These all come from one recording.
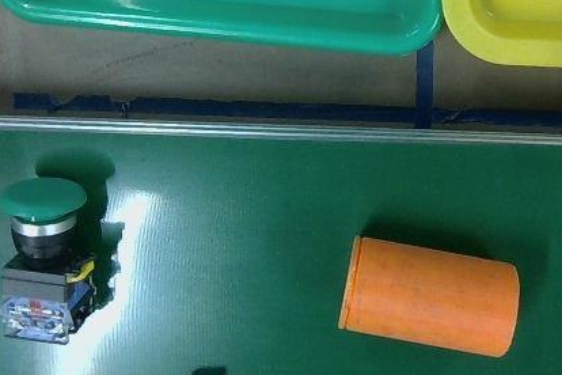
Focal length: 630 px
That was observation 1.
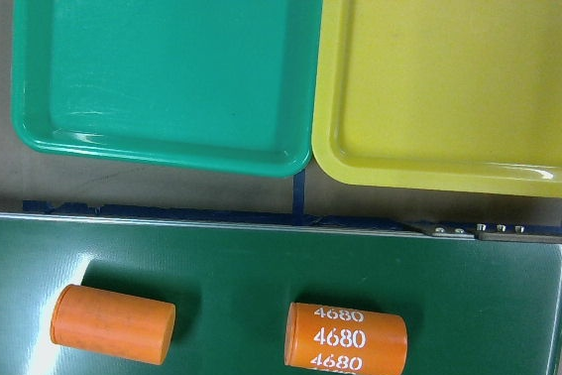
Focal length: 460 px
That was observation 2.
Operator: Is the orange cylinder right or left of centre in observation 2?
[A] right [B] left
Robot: [B] left
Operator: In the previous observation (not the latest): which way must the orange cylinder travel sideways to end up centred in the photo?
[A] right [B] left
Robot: [B] left
